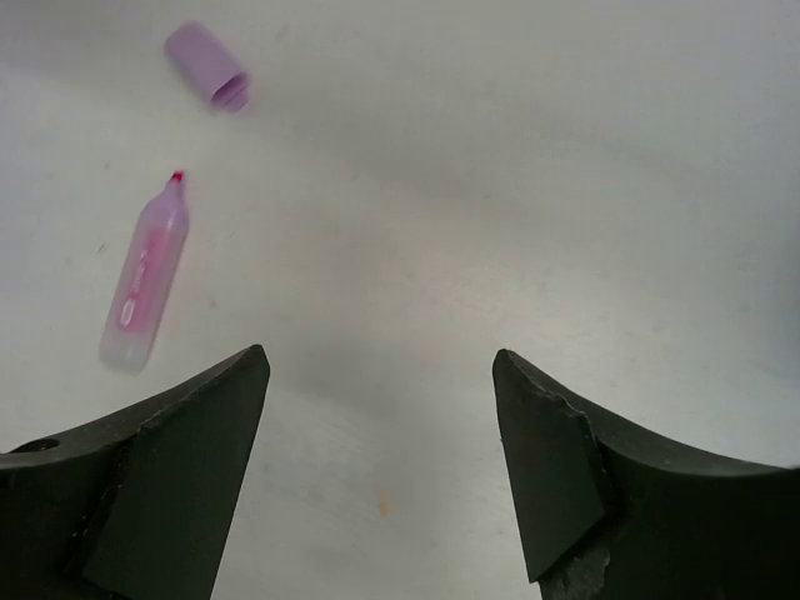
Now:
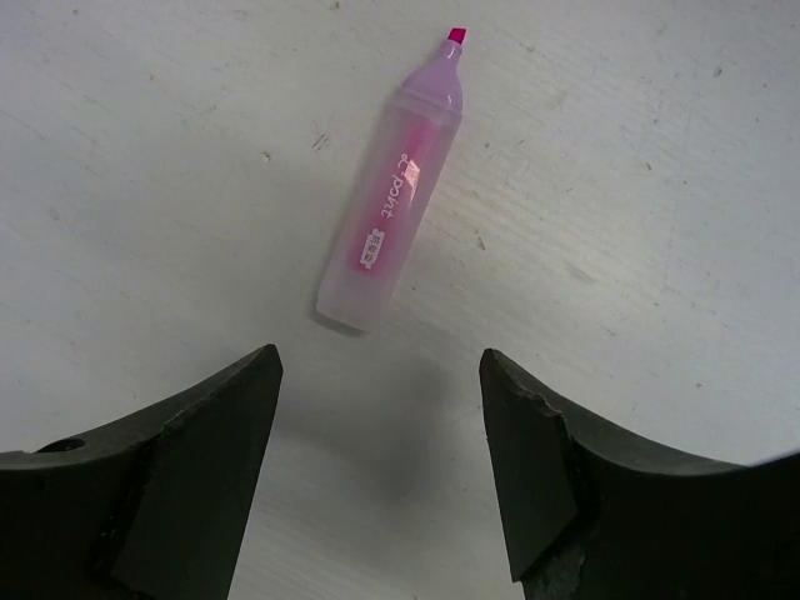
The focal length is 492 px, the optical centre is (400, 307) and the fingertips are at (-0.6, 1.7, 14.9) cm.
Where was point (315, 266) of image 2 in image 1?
[101, 329]
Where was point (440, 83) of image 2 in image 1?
[166, 204]
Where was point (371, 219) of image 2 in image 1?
[127, 294]
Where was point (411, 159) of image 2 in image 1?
[149, 252]
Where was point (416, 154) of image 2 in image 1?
[153, 248]
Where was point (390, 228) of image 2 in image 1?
[139, 297]
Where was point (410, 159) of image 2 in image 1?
[148, 253]
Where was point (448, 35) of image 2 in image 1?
[171, 177]
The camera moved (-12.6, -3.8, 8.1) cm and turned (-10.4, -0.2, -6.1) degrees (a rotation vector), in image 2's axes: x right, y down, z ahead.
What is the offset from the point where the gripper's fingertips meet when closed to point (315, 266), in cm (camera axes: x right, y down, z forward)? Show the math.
In image 1: (101, 329)
Lens distortion: small
Corrected for the turn = (101, 329) rotated by (10.4, 0.2, 6.1) degrees = (103, 207)
Disparity in x = 103 - 315 = -212 px
Pixels from centre = 103 - 400 = -297 px
Depth = (focal length * move right - pixels from centre * move ahead) / disparity = (492 * (-12.6) - (-297) * 8.1) / (-212) = (-6199.2 - (-2405.7)) / (-212) = -3793.5 / (-212) = 17.9 cm
Right of the camera = (x - centre x) * depth / focal length = (315 - 400) * 17.9 / 492 = -3.1 cm
Down from the camera = (y - centre y) * depth / focal length = (266 - 307) * 17.9 / 492 = -1.5 cm
From the fingertips = (right, down, depth) - fingertips = (-3.1, -1.5, 17.9) - (-0.6, 1.7, 14.9) = (-2.5, -3.2, 3.0) cm
If I closed now, would that point be between the fingertips? no
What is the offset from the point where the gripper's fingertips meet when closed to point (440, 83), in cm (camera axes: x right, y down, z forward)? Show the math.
In image 1: (166, 204)
Lens distortion: small
Corrected for the turn = (166, 204) rotated by (10.4, 0.2, 6.1) degrees = (172, 80)
Disparity in x = 172 - 440 = -268 px
Pixels from centre = 172 - 400 = -228 px
Depth = (focal length * move right - pixels from centre * move ahead) / disparity = (492 * (-12.6) - (-228) * 8.1) / (-268) = (-6199.2 - (-1846.8)) / (-268) = -4352.4 / (-268) = 16.2 cm
Right of the camera = (x - centre x) * depth / focal length = (440 - 400) * 16.2 / 492 = 1.3 cm
Down from the camera = (y - centre y) * depth / focal length = (83 - 307) * 16.2 / 492 = -7.4 cm
From the fingertips = (right, down, depth) - fingertips = (1.3, -7.4, 16.2) - (-0.6, 1.7, 14.9) = (1.9, -9.1, 1.3) cm
If I closed now, would that point be between the fingertips? no
